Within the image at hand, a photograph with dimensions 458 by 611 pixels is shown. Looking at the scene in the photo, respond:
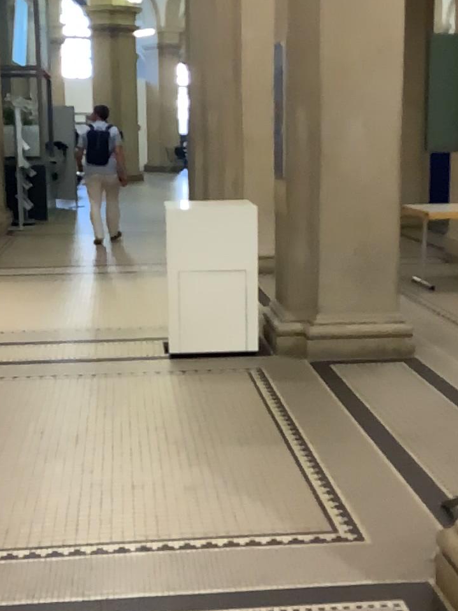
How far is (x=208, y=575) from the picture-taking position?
345 centimetres

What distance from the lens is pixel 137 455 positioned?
4640mm

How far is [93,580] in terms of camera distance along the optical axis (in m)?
3.42

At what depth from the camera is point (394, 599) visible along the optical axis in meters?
3.29

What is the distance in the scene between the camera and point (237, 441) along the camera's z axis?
4.81 meters

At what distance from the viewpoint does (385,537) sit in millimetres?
3755

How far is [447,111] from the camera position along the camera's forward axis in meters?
3.48

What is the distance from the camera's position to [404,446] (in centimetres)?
470
